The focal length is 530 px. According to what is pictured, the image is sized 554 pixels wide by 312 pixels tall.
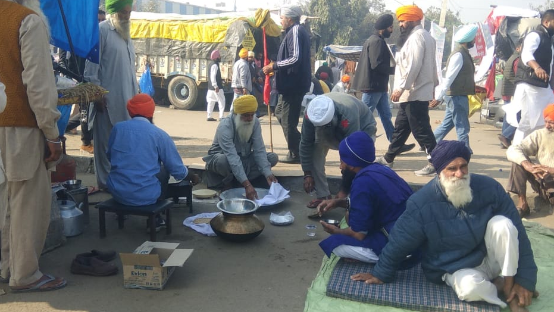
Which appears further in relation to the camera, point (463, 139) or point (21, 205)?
point (463, 139)

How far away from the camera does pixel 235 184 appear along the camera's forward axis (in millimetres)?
6079

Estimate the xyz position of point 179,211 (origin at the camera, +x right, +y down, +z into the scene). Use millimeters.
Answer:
(-1043, 588, 5560)

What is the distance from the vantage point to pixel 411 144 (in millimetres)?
7796

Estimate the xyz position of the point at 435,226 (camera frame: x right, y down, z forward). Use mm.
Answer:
(997, 446, 3346)

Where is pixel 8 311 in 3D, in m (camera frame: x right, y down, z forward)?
(-1.71, 0.99, 3.25)

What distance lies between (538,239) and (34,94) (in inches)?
169

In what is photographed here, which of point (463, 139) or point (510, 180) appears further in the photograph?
point (463, 139)

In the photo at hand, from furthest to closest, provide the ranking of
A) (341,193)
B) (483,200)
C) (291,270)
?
1. (341,193)
2. (291,270)
3. (483,200)

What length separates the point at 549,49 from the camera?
22.2 ft

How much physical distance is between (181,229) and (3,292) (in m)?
1.81

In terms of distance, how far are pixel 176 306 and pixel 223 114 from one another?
34.6 feet

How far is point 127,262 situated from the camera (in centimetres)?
362

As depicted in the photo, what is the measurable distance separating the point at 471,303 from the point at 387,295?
52 cm

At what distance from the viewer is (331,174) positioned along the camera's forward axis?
6734 mm

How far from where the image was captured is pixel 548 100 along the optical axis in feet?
22.0

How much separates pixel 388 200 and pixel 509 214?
2.63ft

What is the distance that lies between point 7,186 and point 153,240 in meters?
1.53

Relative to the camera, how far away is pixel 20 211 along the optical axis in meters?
3.36

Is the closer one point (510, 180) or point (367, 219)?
point (367, 219)

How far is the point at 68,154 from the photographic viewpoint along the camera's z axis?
24.9ft

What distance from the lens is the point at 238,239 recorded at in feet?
15.1

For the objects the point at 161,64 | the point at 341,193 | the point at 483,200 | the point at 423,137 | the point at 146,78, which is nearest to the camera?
the point at 483,200
